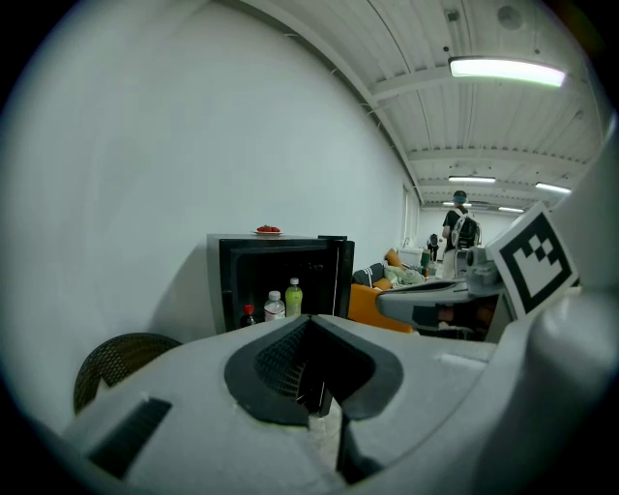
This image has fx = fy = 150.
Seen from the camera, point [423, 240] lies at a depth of 4.76 m.
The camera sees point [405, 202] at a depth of 3.10 m.
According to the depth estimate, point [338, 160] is 1.13 m from the camera.
